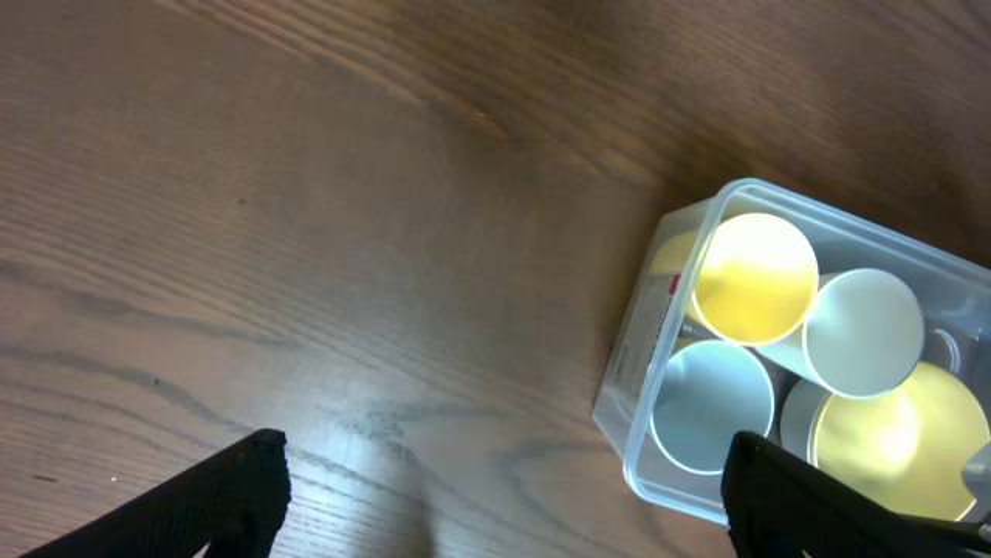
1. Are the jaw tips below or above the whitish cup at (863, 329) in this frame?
below
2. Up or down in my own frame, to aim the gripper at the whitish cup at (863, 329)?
down
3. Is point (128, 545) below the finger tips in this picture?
yes
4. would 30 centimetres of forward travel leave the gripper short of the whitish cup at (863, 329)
no
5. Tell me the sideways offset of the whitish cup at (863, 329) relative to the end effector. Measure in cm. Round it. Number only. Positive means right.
22
